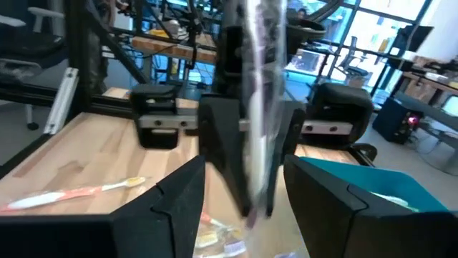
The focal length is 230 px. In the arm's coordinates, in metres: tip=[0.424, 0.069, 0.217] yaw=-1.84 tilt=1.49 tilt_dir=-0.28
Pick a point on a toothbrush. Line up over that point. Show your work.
Toothbrush: at (41, 199)
Going straight down, the gripper lands at: (239, 211)
Error right in the image ≈ -0.246 m
Error up in the image ≈ 0.161 m
Image right, in the arm's axes = (cos(yaw), sin(yaw)) = (cos(-1.84), sin(-1.84)) = (-0.266, -0.964)
Image up, in the arm's axes = (-sin(yaw), cos(yaw)) = (0.964, -0.266)
Move = error right × image right + error up × image up = -0.246 × (-0.266, -0.964) + 0.161 × (0.964, -0.266) = (0.221, 0.194) m
New position = tip + move = (0.424, 0.069) + (0.221, 0.194) = (0.645, 0.263) m
Distance to move = √(0.221² + 0.194²) = 0.294 m
Lined up before moving (within 0.02 m)? 0.294 ≥ 0.02, so no
